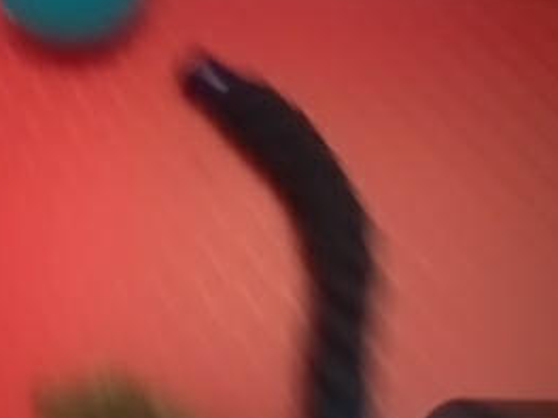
How far is the point at (117, 355) away from the point at (102, 138) in m? A rough figure will do. Leave out the unit.
=> 0.07
How far does the point at (102, 138) lie from the point of view of this shot in m? A rough figure will do. Leave out the unit.
=> 0.22
Tell me how far into the scene the point at (365, 194) sits, measured from the camera. Give it in m. A rough figure will do. Leave out the unit.
=> 0.22
